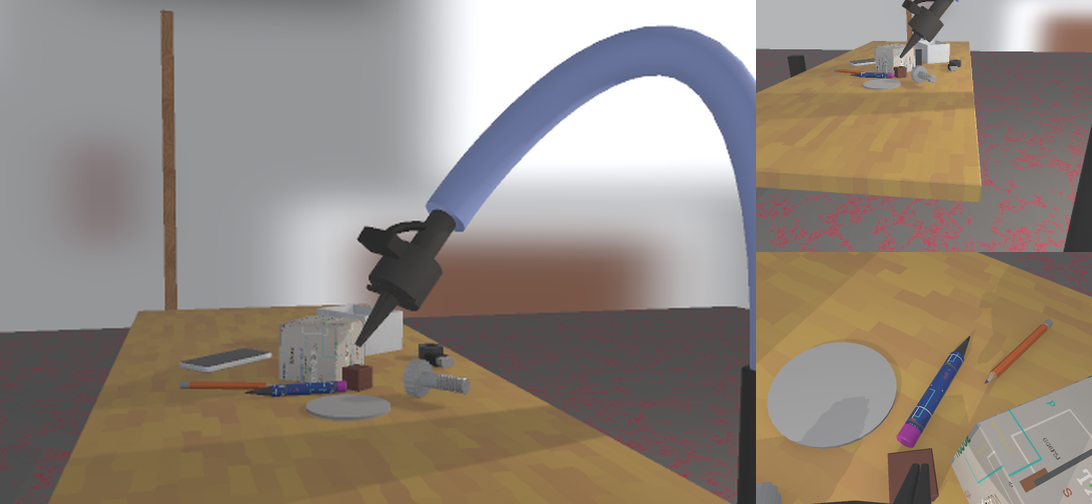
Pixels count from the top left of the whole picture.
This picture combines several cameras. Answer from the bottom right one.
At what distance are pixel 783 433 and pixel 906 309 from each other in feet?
0.57

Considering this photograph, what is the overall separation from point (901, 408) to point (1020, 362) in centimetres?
13.5

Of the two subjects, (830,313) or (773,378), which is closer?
(773,378)

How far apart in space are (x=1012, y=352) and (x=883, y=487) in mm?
173

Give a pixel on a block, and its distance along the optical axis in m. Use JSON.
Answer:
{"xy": [902, 466], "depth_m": 0.149}

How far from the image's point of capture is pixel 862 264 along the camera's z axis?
31.5 centimetres

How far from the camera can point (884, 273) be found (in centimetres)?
30.8

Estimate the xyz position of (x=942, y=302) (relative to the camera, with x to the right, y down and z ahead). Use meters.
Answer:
(0.024, -0.093, 0.287)

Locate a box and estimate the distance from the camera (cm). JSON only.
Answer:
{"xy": [1062, 451], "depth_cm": 10.9}

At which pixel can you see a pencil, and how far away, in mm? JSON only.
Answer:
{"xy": [1018, 351], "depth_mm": 239}

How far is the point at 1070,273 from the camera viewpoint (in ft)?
5.06

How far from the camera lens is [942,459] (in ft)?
0.60

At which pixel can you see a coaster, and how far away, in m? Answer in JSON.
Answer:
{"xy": [832, 395], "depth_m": 0.201}

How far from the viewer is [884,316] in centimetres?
26.4

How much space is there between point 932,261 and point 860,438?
0.878ft

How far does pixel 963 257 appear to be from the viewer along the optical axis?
0.35 meters

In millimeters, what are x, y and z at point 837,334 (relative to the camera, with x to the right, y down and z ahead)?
(-88, -44, 244)

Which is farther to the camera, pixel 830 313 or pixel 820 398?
pixel 830 313

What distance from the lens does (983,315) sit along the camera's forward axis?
0.28 metres

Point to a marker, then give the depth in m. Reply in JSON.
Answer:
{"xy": [932, 397], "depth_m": 0.194}

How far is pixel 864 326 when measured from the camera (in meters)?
0.25
